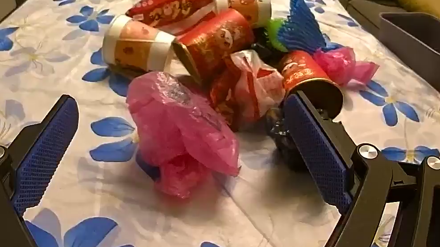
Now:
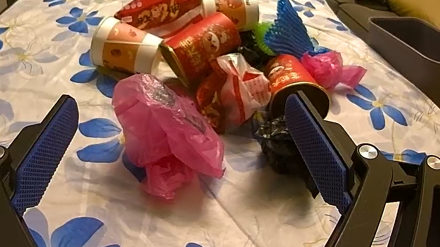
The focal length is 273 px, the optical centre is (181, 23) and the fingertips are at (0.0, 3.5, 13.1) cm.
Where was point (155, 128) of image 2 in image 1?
[170, 126]
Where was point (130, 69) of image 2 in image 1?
[142, 67]
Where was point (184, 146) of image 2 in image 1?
[199, 144]
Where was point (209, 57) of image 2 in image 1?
[222, 54]
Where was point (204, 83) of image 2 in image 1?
[218, 80]
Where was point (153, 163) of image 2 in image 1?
[167, 162]
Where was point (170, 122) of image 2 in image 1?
[185, 120]
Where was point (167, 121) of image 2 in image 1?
[182, 119]
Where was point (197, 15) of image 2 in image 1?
[209, 12]
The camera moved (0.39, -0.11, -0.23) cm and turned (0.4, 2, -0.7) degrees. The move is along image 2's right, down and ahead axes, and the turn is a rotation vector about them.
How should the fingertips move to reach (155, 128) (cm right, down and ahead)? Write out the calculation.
In image 1: (170, 126)
Lens distortion: small
Without the rotation = (170, 126) rotated by (-0.4, -2, 0.7) degrees = (159, 128)
Parallax in x = 159 - 155 = 4 px, too small to triangulate
Depth by eye: about 20.7 cm
Right of the camera: about -2.1 cm
Down from the camera: about 8.4 cm
From the fingertips = (right, down, depth) - fingertips = (-2.1, 8.4, 20.7) - (0.0, 3.5, 13.1) = (-2.1, 4.9, 7.6) cm
Would the fingertips close on that exact spot? no
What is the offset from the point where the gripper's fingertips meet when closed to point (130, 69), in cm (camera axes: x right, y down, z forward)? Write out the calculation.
In image 1: (142, 67)
Lens distortion: small
Without the rotation = (142, 67) rotated by (-0.4, -2, 0.7) degrees = (132, 69)
Parallax in x = 132 - 130 = 2 px, too small to triangulate
Depth by eye: about 33.0 cm
Right of the camera: about -6.3 cm
Down from the camera: about 5.7 cm
From the fingertips = (right, down, depth) - fingertips = (-6.3, 5.7, 33.0) - (0.0, 3.5, 13.1) = (-6.3, 2.2, 19.9) cm
Would the fingertips close on that exact spot? no
